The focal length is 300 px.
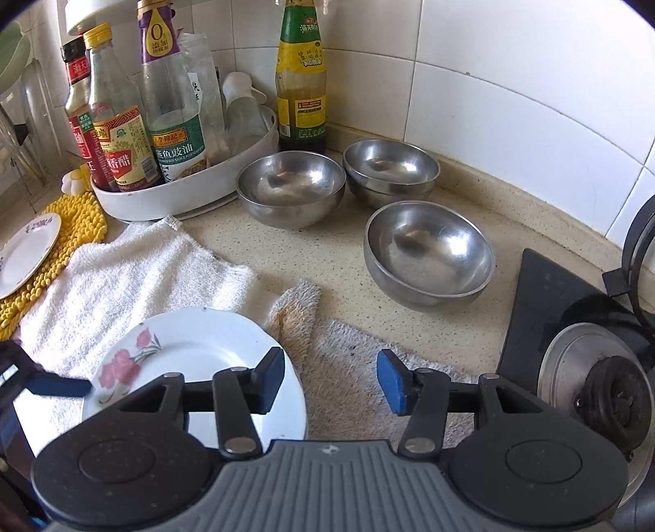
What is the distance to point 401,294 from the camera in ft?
0.737

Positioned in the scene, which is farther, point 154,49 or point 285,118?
point 285,118

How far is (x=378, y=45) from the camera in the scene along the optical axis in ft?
0.990

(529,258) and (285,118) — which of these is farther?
(285,118)

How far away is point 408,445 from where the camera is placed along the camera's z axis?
57 millimetres

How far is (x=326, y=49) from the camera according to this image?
338 millimetres

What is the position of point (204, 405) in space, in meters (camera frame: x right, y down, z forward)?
(-0.038, 0.037, 0.083)

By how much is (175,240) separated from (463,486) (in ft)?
1.090

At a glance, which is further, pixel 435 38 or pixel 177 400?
pixel 435 38

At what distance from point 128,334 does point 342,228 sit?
0.773ft

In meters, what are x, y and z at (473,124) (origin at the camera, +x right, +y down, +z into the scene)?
(0.180, -0.201, 0.315)

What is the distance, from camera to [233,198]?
35.6 centimetres

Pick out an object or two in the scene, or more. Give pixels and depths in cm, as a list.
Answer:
- beige towel (348,368): 22.2 cm
- counter (328,254): 30.2 cm
- yellow chenille mat (78,223): 31.6 cm
- white tray (184,197): 30.7 cm
- black stove (549,299): 26.5 cm

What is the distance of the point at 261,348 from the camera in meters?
0.203

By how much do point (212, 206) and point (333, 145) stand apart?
21.1 centimetres

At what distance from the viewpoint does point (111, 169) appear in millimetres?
269

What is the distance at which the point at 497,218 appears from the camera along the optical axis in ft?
1.160

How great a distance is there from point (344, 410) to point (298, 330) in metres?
0.071
